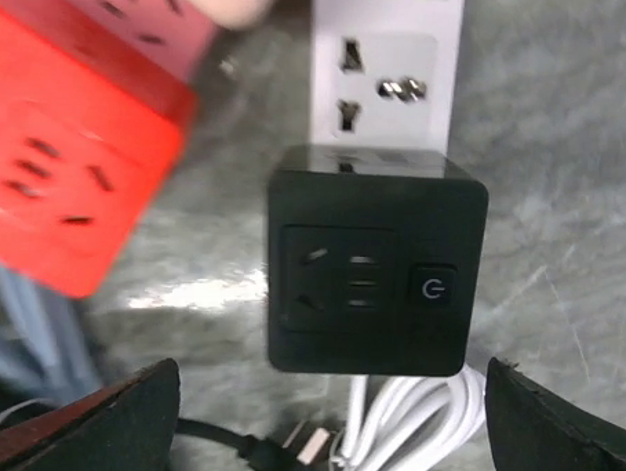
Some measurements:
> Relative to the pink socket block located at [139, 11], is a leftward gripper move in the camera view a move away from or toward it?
Toward.
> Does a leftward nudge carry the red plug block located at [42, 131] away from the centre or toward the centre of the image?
Away from the centre.
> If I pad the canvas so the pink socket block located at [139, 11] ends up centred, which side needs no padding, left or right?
Right.
